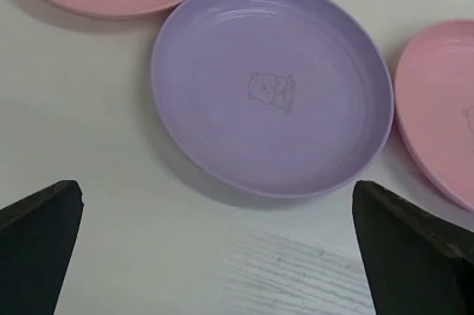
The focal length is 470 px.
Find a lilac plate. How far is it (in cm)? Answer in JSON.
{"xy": [274, 92], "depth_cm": 38.6}
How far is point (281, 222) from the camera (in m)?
0.347
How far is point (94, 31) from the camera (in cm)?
38.2
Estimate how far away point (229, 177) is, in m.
0.347
